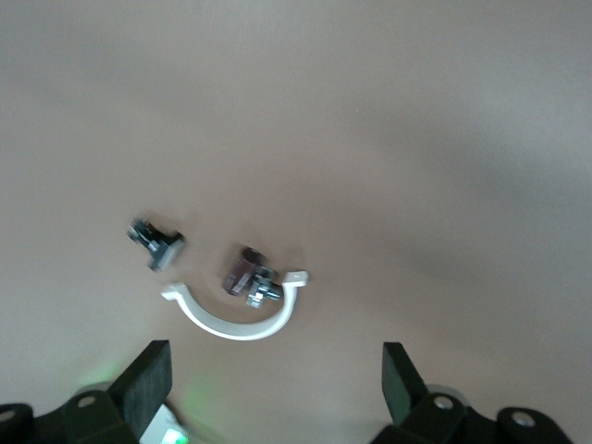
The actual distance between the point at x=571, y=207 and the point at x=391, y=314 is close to 239 millimetres.
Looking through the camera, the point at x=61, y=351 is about 597 millimetres away.
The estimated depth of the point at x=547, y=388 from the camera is 505 millimetres.
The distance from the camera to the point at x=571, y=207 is 387 millimetres.
